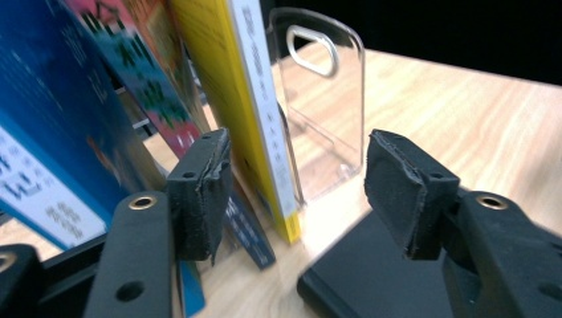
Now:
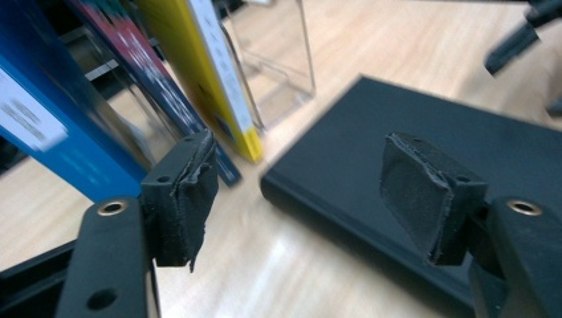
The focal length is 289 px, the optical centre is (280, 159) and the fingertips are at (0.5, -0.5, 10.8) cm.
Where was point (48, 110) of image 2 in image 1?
[88, 208]
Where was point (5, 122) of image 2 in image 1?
[49, 224]
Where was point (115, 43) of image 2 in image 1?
[173, 144]
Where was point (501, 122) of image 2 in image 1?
out of view
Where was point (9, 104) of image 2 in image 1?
[55, 207]
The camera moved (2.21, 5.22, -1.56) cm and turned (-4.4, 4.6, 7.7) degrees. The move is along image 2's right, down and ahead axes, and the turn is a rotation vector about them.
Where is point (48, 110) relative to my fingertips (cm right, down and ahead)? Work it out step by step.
Same point in image 1: (88, 208)
Lens distortion: small
With the camera's turn undone = (88, 208) rotated by (4.4, -4.6, -7.7) degrees = (63, 216)
Shift in y = 216 - 110 = 106 px
Pixels from centre = 216 - 159 = 57 px
Depth = (focal length * move down - pixels from centre * move ahead) / shift = (289 * 5.22 - 57 * (-1.56)) / 106 = (1508.58 - (-88.92)) / 106 = 1597.5 / 106 = 15.1 cm
Right of the camera ≈ -12.3 cm
Down from the camera ≈ -2.6 cm
From the fingertips = (right, down, depth) - fingertips = (-12.3, -2.6, 15.1) - (0.5, -0.5, 10.8) = (-12.8, -2.1, 4.3) cm
Would closing now pinch that exact spot? no
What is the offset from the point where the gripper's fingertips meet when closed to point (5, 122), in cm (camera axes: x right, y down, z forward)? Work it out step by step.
Same point in image 1: (49, 224)
Lens distortion: small
With the camera's turn undone = (49, 224) rotated by (4.4, -4.6, -7.7) degrees = (24, 238)
Shift in y = 238 - 122 = 116 px
Pixels from centre = 238 - 159 = 79 px
Depth = (focal length * move down - pixels from centre * move ahead) / shift = (289 * 5.22 - 79 * (-1.56)) / 116 = (1508.58 - (-123.24)) / 116 = 1631.82 / 116 = 14.1 cm
Right of the camera ≈ -13.6 cm
Down from the camera ≈ -1.8 cm
From the fingertips = (right, down, depth) - fingertips = (-13.6, -1.8, 14.1) - (0.5, -0.5, 10.8) = (-14.1, -1.3, 3.3) cm
Would closing now pinch that exact spot? no
